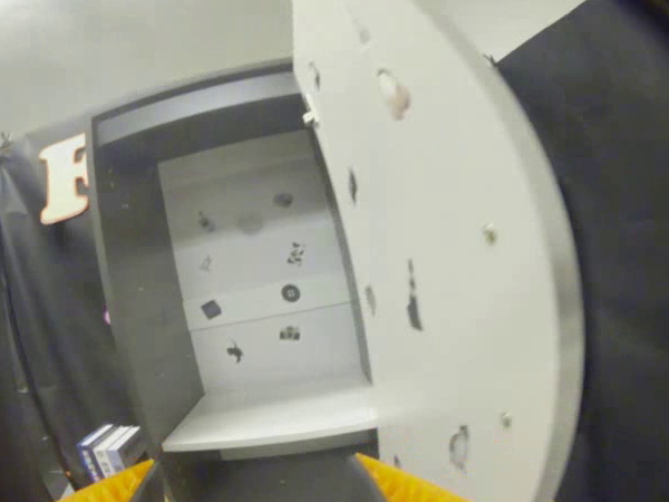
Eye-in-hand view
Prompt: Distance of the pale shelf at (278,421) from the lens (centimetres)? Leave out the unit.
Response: 50.0

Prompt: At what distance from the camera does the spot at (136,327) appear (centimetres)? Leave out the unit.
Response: 46.9

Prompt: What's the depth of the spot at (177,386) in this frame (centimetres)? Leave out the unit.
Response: 55.7

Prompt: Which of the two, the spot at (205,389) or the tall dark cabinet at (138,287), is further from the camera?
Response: spot at (205,389)

